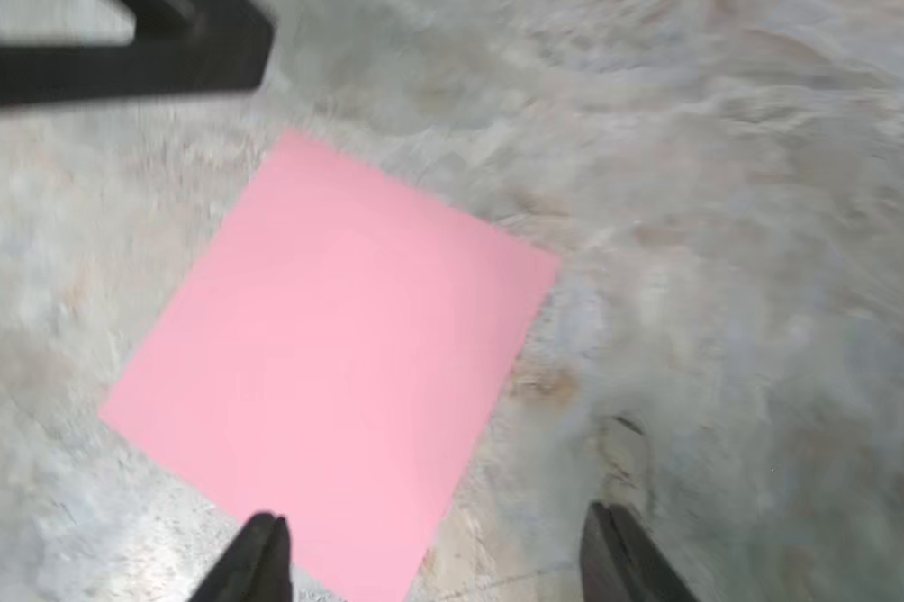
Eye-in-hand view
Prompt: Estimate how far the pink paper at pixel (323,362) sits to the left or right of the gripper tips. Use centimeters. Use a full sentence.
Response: Lining my fingers up with the pink paper at pixel (323,362) takes a sideways move of 4 cm to the left.

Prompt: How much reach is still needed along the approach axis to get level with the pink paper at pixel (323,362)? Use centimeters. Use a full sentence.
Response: Measured along the approach axis, the fingertips are short of the pink paper at pixel (323,362) by 10 cm.

